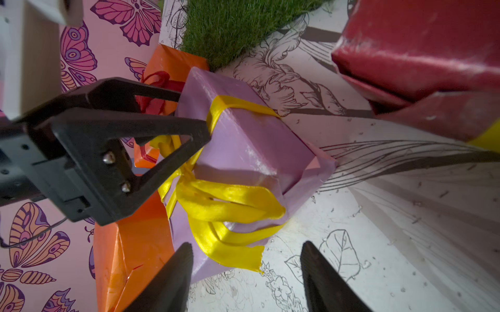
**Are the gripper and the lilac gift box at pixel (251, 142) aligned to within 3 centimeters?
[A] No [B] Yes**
[A] No

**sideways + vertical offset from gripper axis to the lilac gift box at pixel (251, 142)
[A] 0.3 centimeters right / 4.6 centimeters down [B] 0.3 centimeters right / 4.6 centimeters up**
[B] 0.3 centimeters right / 4.6 centimeters up

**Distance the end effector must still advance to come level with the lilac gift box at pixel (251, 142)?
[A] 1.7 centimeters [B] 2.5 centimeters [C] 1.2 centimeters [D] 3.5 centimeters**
[D] 3.5 centimeters

